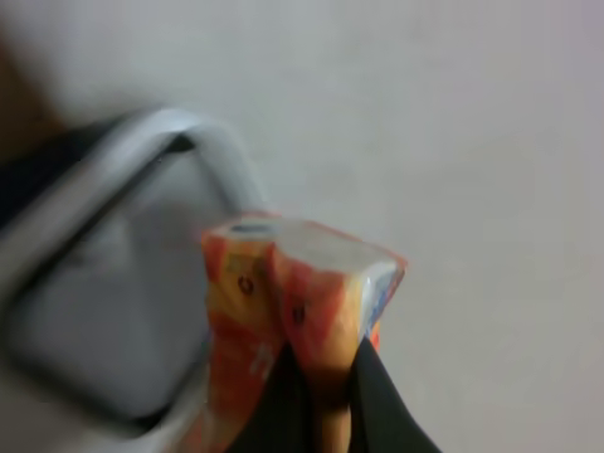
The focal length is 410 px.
From the surface at [155, 349] to the orange packet @ [298, 296] it is 68 millimetres.
The grey scanner @ [97, 302] lies at roughly 113 millimetres from the camera.
distance from the grey scanner @ [97, 302] to the surface at [522, 233] is roughly 182 millimetres
Measured in 3D, the distance from the surface at [184, 142] to the surface at [361, 183] is 90 millimetres.
Measured from the camera, the farther of the orange packet @ [298, 296] and the surface at [361, 183] is the surface at [361, 183].
From the viewpoint of this photo, the surface at [184, 142] is 131 millimetres away.
From the viewpoint of this photo, the surface at [123, 266] is 119 millimetres away.
